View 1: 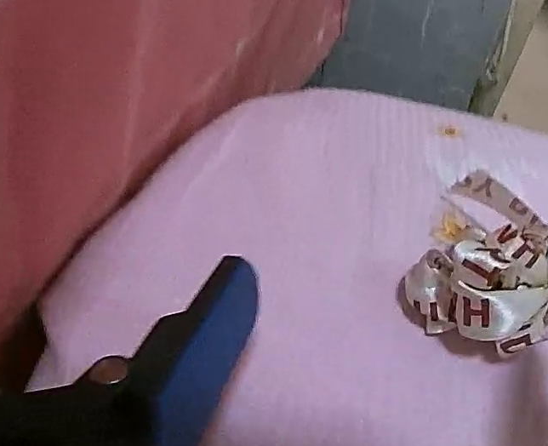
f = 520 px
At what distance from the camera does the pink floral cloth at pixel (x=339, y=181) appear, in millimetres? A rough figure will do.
187 millimetres
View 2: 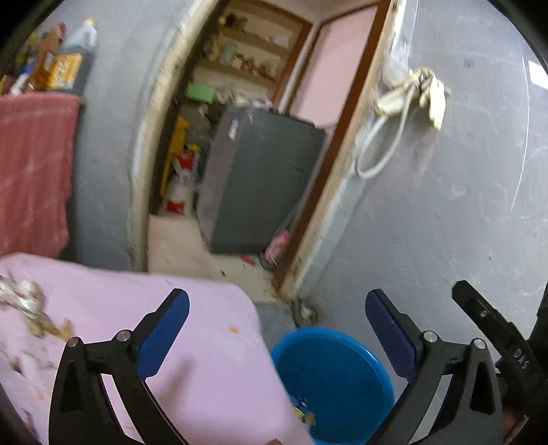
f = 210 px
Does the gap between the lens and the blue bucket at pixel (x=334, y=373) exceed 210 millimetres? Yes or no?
yes
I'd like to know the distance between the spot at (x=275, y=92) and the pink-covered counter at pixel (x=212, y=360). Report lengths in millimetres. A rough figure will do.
1991 millimetres
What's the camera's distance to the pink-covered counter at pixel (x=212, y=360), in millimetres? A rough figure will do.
180 millimetres
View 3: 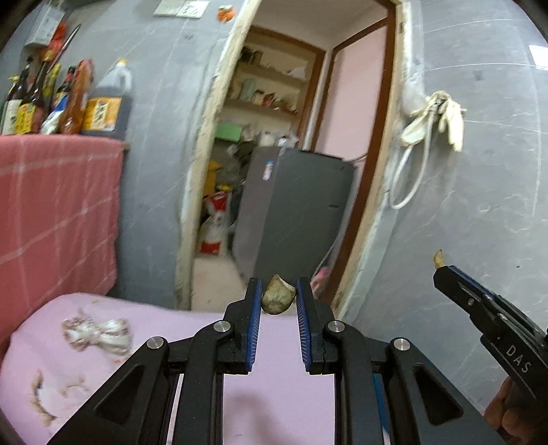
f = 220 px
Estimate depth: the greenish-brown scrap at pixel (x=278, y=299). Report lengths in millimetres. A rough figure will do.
120 millimetres
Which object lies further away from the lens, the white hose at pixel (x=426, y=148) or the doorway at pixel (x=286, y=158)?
the doorway
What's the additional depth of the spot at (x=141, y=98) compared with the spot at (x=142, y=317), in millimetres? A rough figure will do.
230 millimetres
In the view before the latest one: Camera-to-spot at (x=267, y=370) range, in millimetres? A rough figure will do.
192 millimetres
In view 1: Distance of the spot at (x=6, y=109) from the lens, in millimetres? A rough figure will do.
101 millimetres
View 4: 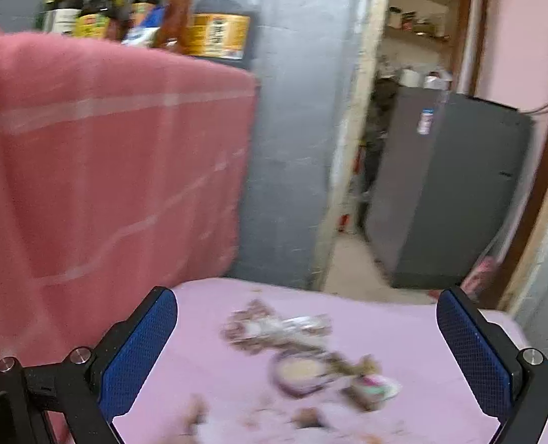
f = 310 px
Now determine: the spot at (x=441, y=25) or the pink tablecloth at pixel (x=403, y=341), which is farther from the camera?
the spot at (x=441, y=25)
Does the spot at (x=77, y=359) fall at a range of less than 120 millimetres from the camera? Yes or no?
yes
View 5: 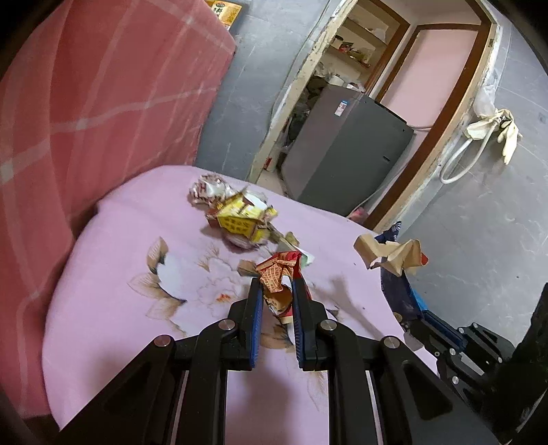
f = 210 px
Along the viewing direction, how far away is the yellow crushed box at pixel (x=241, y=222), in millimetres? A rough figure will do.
199 millimetres
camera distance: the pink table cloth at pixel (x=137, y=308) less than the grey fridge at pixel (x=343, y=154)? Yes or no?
yes
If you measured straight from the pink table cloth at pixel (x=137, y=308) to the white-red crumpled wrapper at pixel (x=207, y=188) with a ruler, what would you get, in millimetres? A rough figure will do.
140 millimetres
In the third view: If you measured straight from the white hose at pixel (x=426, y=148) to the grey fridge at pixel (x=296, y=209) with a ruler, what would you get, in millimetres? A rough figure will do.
720 millimetres
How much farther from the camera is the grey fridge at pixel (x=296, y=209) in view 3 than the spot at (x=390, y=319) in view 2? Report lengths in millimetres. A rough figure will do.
1090 millimetres
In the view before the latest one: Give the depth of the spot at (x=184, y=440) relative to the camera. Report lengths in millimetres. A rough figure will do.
168 millimetres
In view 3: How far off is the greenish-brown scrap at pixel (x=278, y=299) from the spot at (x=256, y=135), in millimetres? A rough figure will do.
1839 millimetres
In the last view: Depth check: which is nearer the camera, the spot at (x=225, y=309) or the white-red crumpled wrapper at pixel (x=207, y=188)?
the spot at (x=225, y=309)
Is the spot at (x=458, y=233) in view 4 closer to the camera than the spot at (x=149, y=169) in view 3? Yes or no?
no
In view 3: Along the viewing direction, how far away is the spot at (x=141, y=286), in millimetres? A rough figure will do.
657 millimetres
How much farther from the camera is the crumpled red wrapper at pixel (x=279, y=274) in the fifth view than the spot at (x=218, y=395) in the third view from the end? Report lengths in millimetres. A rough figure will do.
73 millimetres
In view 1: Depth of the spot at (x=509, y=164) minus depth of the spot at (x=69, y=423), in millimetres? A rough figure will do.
126 millimetres
